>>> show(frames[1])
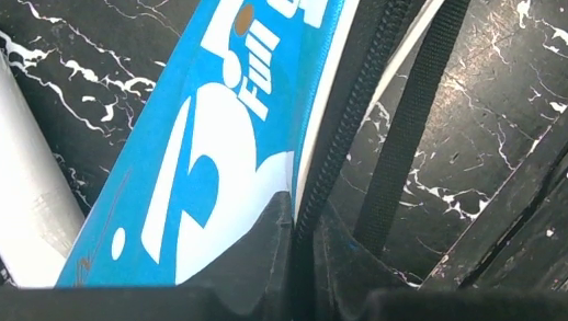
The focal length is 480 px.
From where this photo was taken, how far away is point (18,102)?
36.7 cm or so.
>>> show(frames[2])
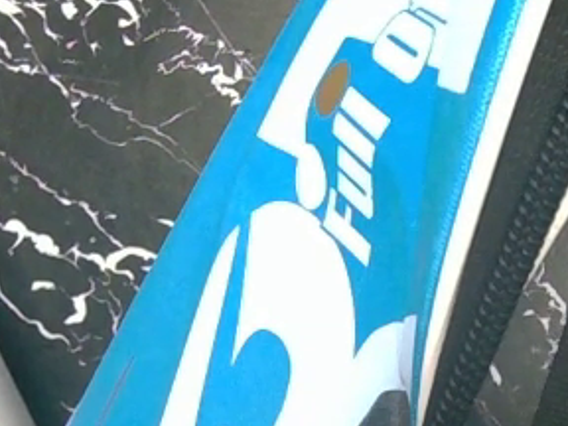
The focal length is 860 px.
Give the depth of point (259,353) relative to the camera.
Estimated at 14.7 cm.
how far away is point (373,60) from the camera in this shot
It's 13.9 cm away.
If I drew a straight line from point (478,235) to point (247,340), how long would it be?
I'd say 5.8 cm.
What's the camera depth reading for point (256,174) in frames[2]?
Roughly 16.1 cm.
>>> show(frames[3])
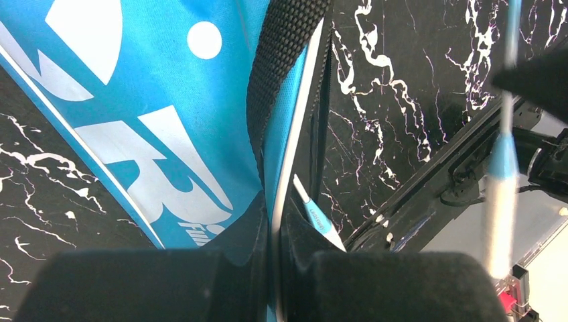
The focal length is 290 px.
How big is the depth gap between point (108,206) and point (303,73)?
Around 14.2 cm deeper.
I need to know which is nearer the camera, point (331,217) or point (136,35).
Going with point (136,35).
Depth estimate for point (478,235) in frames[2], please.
The camera is 10.5 cm from point (478,235) in frames[2].
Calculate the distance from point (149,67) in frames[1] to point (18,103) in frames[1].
Around 10.0 cm, point to point.
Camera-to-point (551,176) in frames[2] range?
Point (551,176) in frames[2] sits about 10.3 cm away.
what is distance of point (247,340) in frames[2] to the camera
15.0 cm from the camera.
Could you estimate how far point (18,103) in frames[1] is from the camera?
36.7 cm.
